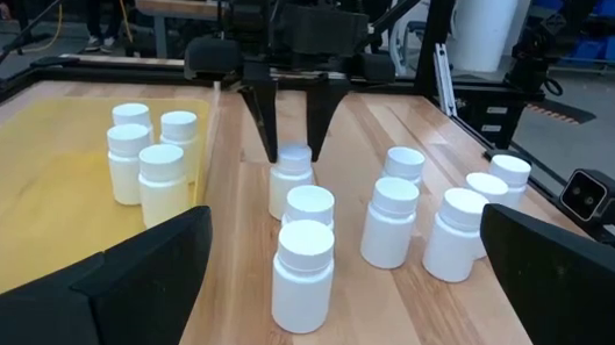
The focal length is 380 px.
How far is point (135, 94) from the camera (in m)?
0.660
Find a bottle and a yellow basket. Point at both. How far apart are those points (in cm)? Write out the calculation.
Bottle: at (305, 257), depth ≈ 22.6 cm
Yellow basket: at (33, 213), depth ≈ 33.9 cm
Offset in the image plane ≈ 25.2 cm
Depth offset = 33.9 − 22.6 = 11.3 cm
Straight-line distance = √(offset in the image plane² + depth offset²) = √(25.2² + 11.3²) = 27.6 cm
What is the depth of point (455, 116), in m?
0.672
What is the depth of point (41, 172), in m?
0.400
